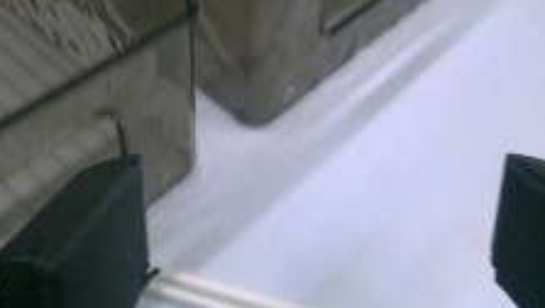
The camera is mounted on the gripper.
how far is the point at (419, 11) from the point at (475, 6) in real life
I need it in m. -> 0.035 m
Say how far the point at (120, 265) is from the point at (355, 118). I need it in m. -> 0.166 m
If I'm looking through this camera, how far away is the point at (399, 33), in m? -> 0.278 m
How long would a straight line from the point at (370, 106) to the point at (32, 182) be, in m? -> 0.145 m
The point at (419, 11) closer than 0.16 m to the lens? -> no
what is distance of the point at (370, 106) to the camera
I need it in m. -> 0.242 m
Which is at less depth: the point at (120, 265) or the point at (475, 6)? -> the point at (120, 265)
